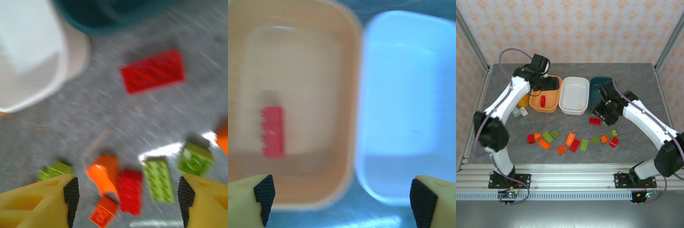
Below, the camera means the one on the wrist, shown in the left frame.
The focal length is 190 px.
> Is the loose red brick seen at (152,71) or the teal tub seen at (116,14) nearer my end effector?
The loose red brick
